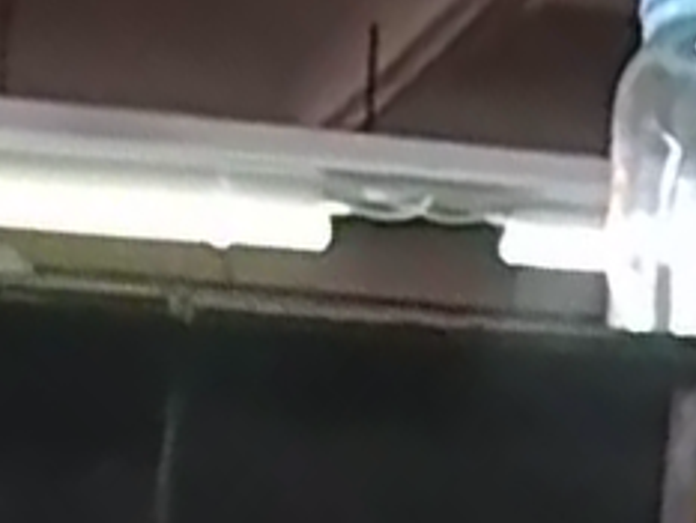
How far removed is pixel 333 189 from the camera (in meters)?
1.46

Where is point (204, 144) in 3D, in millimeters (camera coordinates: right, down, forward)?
(-96, -79, 1428)

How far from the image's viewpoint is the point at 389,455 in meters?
0.35

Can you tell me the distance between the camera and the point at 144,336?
1.071ft

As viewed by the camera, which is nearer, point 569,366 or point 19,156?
point 569,366

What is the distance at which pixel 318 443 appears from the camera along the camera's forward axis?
0.34 meters

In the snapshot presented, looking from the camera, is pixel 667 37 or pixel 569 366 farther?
pixel 667 37

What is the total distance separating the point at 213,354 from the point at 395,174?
1163 mm

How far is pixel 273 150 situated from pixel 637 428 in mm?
1122

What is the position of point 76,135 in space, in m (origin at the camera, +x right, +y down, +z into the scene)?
(-0.177, -0.082, 1.391)

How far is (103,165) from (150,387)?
3.582 feet

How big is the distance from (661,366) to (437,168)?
110.5cm

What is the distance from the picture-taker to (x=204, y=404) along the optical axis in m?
0.33

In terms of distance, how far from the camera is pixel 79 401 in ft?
1.08

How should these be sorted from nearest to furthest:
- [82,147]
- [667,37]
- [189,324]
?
[189,324] → [667,37] → [82,147]

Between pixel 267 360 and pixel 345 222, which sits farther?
pixel 345 222

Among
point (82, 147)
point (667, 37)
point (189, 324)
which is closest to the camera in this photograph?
point (189, 324)

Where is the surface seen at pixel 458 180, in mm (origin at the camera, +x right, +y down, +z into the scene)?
(78, -57, 1468)

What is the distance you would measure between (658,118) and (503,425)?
138 mm

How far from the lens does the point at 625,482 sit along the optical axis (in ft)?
1.16

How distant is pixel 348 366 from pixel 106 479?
0.139 ft

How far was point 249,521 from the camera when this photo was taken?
0.35 m

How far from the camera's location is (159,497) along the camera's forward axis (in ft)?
1.11
